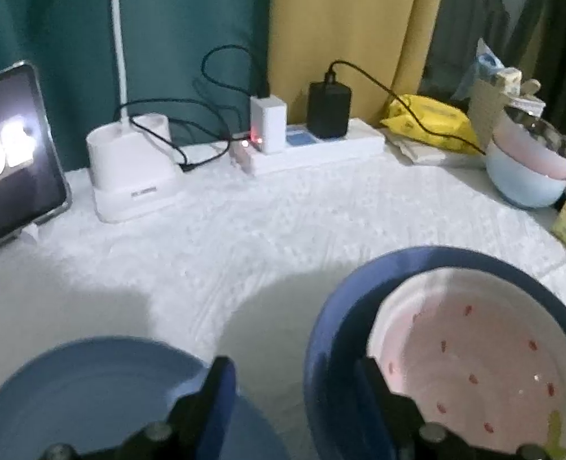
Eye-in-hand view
sensor-to-pink-spotted plate at [468, 363] distance	17 centimeters
viewer distance to the light blue plate at [67, 424]	15 centimeters
deeper of the surface at [372, 293] and the dark blue plate at [333, 346]	the surface at [372, 293]
the surface at [469, 348] or the surface at [220, 160] farther away	the surface at [220, 160]
the surface at [336, 325] camera distance	14 centimeters
the surface at [424, 263] distance to camera	18 centimeters
the pink-spotted plate at [468, 363] ↔ the light blue plate at [67, 424] distance	24 centimeters
the surface at [495, 376] z-depth	15 centimeters
